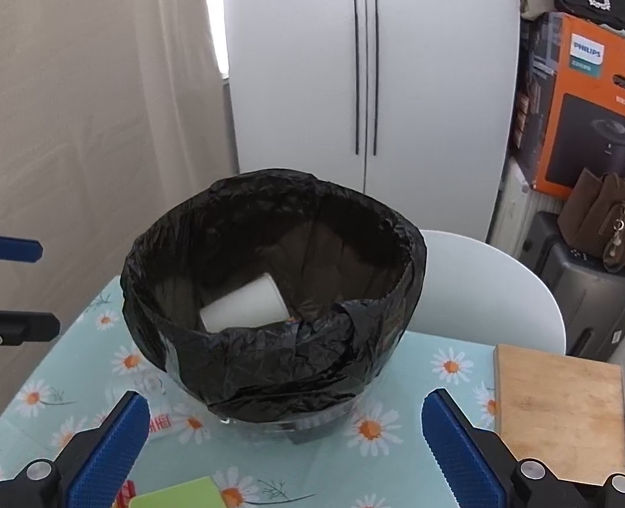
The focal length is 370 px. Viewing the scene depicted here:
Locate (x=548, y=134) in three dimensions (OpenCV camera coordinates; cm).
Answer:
(63.8, -33.7, 79.5)

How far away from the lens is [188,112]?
1.03 m

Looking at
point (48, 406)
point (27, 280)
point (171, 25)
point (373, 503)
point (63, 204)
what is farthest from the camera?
point (171, 25)

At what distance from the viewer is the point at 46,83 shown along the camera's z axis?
1.702 feet

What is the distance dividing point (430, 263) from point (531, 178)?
675 mm

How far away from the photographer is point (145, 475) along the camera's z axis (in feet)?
0.94

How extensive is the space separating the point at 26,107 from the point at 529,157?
4.147 feet

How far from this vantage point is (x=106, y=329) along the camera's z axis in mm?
454

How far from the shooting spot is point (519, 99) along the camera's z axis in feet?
3.37

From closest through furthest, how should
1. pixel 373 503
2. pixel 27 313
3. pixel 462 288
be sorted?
1. pixel 27 313
2. pixel 373 503
3. pixel 462 288

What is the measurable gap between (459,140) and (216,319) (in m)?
1.07

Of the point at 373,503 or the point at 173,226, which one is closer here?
the point at 373,503

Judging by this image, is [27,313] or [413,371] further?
[413,371]

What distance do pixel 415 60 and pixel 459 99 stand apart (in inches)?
7.40

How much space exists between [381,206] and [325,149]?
3.309 feet

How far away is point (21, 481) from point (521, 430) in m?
0.41

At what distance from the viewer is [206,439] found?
0.33m

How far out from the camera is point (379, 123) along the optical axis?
46.73 inches

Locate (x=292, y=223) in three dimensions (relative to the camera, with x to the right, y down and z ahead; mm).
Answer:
(-22, -35, 419)

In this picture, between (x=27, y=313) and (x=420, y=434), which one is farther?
(x=420, y=434)

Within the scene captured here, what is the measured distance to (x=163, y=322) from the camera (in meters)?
0.21

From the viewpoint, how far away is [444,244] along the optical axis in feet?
1.67

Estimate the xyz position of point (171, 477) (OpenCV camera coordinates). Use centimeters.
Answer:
(-13.7, 21.8, 29.0)
